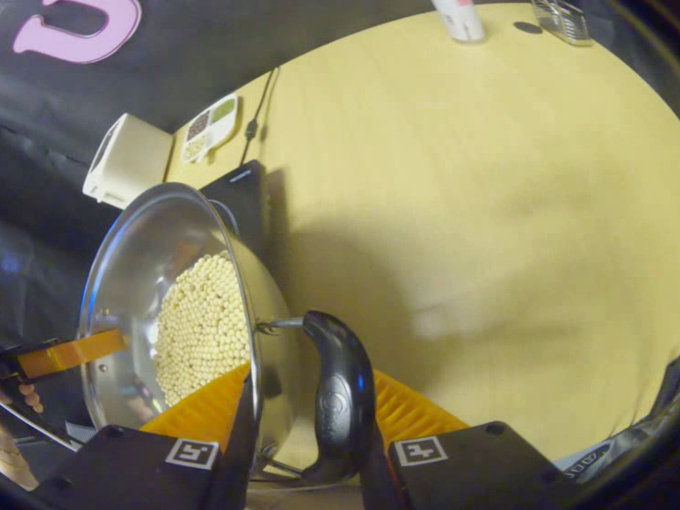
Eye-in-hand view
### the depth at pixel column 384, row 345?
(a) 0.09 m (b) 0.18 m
b

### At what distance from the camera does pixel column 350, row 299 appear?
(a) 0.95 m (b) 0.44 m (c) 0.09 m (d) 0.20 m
d

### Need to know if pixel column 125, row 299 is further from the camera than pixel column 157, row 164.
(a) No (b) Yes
a

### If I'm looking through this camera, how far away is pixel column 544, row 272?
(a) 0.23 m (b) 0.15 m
b

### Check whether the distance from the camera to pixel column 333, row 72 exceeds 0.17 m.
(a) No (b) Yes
b

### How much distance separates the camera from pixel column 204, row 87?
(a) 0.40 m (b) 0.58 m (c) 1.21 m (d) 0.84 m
a

